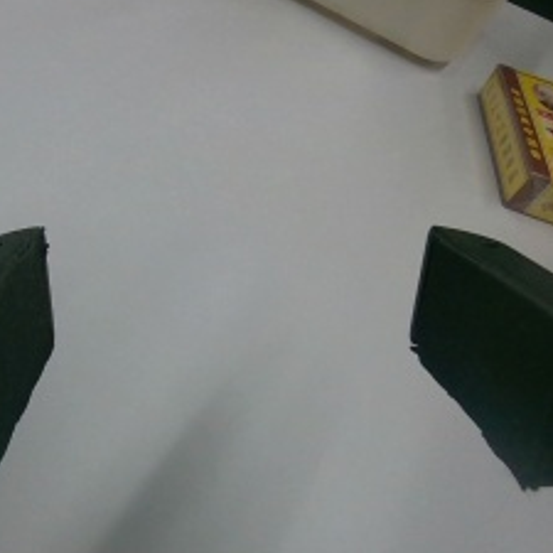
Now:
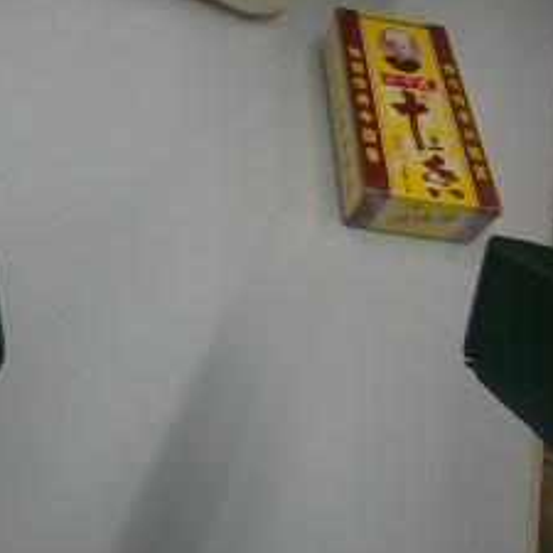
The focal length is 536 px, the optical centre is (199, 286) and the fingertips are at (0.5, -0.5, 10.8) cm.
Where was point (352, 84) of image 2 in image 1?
[515, 111]
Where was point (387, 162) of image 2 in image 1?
[546, 161]
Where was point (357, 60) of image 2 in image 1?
[518, 96]
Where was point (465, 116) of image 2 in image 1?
out of view
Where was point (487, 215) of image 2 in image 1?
out of view
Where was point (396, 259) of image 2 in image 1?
[546, 238]
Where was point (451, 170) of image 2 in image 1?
out of view
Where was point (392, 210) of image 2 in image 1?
[548, 196]
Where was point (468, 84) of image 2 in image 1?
out of view
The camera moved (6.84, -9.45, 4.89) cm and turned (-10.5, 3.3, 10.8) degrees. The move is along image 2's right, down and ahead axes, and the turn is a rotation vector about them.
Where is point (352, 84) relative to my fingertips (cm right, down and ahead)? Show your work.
In image 1: (515, 111)
Lens distortion: small
Corrected for the turn = (515, 111) rotated by (10.5, -3.3, -10.8) degrees = (452, -57)
Parallax in y = -57 - 84 = -141 px
Pixels from centre = -57 - 286 = -343 px
Depth = (focal length * move down - pixels from centre * move ahead) / parallax = (536 * (-9.45) - (-343) * 4.89) / (-141) = (-5065.2 - (-1677.27)) / (-141) = -3387.93 / (-141) = 24.0 cm
Right of the camera = (x - centre x) * depth / focal length = (352 - 199) * 24.0 / 536 = 6.9 cm
Down from the camera = (y - centre y) * depth / focal length = (84 - 286) * 24.0 / 536 = -9.0 cm
From the fingertips = (right, down, depth) - fingertips = (6.9, -9.0, 24.0) - (0.5, -0.5, 10.8) = (6.4, -8.5, 13.2) cm
Between the fingers? no
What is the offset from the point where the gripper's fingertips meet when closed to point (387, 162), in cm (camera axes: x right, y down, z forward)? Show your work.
In image 1: (546, 161)
Lens distortion: small
Corrected for the turn = (546, 161) rotated by (10.5, -3.3, -10.8) degrees = (487, -6)
Parallax in y = -6 - 162 = -168 px
Pixels from centre = -6 - 286 = -292 px
Depth = (focal length * move down - pixels from centre * move ahead) / parallax = (536 * (-9.45) - (-292) * 4.89) / (-168) = (-5065.2 - (-1427.88)) / (-168) = -3637.32 / (-168) = 21.7 cm
Right of the camera = (x - centre x) * depth / focal length = (387 - 199) * 21.7 / 536 = 7.6 cm
Down from the camera = (y - centre y) * depth / focal length = (162 - 286) * 21.7 / 536 = -5.0 cm
From the fingertips = (right, down, depth) - fingertips = (7.6, -5.0, 21.7) - (0.5, -0.5, 10.8) = (7.1, -4.5, 10.9) cm
Between the fingers? no
